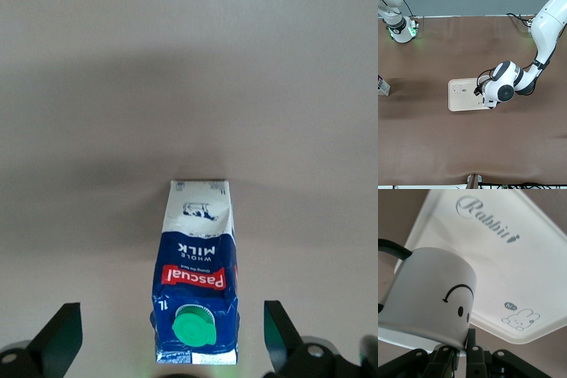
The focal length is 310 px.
how far in front of the tool tip is the green-capped carton at <195, 273>, along the approach 101 millimetres
hmm, the green-capped carton at <195, 273>... left of my hand or right? right
